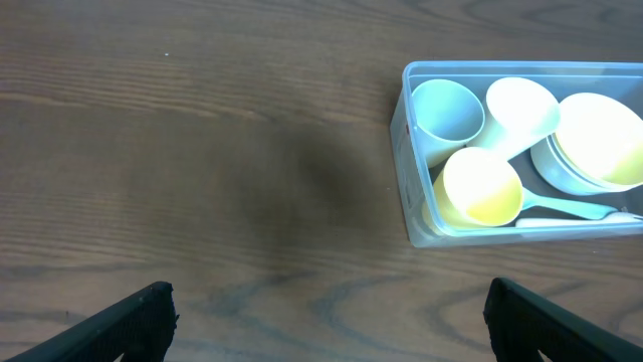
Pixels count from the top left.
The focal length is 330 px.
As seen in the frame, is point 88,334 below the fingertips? Yep.
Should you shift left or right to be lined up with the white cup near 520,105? right
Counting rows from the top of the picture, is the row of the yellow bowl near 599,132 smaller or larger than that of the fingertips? Smaller.
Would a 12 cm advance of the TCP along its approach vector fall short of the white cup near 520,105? Yep.
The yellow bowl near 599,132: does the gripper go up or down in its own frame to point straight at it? Down.
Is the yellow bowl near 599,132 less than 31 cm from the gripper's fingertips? Nope.
